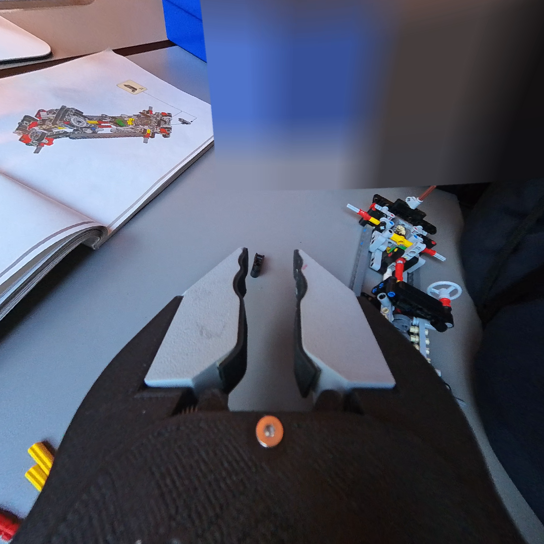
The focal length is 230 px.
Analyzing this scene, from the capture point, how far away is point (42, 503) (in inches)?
1.70

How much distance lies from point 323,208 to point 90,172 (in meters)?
0.24

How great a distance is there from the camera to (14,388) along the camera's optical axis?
118mm

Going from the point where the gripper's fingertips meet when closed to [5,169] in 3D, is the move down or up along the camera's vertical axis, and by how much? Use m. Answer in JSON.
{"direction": "up", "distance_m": 0.065}

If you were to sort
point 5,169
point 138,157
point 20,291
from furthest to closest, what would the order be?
point 138,157, point 5,169, point 20,291

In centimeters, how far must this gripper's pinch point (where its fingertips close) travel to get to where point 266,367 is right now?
8.4

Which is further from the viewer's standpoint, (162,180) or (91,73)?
(91,73)

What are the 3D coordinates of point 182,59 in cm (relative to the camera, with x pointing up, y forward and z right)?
(35.8, 38.4, -15.1)

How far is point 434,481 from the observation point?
0.04 m

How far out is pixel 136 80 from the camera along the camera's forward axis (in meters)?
0.30

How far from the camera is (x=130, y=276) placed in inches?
6.59

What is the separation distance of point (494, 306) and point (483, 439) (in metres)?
0.14

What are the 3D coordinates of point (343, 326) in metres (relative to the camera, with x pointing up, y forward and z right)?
(-0.019, 0.080, 0.025)

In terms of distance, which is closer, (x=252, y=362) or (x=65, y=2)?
(x=252, y=362)

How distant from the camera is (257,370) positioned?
15.9 centimetres

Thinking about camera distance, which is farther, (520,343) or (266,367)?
(520,343)

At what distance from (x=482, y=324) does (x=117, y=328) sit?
351mm

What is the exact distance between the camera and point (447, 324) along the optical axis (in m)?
0.17

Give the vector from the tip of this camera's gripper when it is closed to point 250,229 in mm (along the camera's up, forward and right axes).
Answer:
(28, 76, -21)

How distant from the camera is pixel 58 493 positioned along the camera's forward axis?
0.146 ft

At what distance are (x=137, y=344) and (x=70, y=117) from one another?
0.28 meters

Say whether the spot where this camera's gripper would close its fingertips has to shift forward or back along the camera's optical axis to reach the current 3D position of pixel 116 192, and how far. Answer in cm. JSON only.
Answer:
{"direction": "forward", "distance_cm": 4.4}

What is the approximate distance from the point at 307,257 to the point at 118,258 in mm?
143

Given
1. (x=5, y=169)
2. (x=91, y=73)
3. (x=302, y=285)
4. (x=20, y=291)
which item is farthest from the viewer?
(x=91, y=73)

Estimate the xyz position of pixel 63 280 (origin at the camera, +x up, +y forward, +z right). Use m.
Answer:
(-0.006, 0.152, -0.139)

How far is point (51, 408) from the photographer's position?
0.388ft
